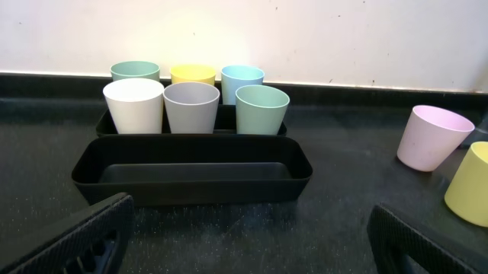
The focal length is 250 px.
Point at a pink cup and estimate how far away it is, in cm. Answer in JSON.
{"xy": [438, 129], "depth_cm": 35.1}
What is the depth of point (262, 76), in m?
0.421
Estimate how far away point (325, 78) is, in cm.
51.9
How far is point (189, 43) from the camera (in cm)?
44.0
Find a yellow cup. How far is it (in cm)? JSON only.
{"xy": [467, 194], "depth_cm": 30.1}
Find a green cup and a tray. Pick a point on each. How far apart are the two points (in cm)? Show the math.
Green cup: at (263, 117), depth ≈ 33.5 cm
Tray: at (171, 168), depth ≈ 33.1 cm
Difference across the image ≈ 14.1 cm
Depth difference = 33.5 - 33.1 = 0.4 cm
Straight-line distance = √(difference across the image² + depth difference²) = √(14.1² + 0.4²) = 14.1 cm
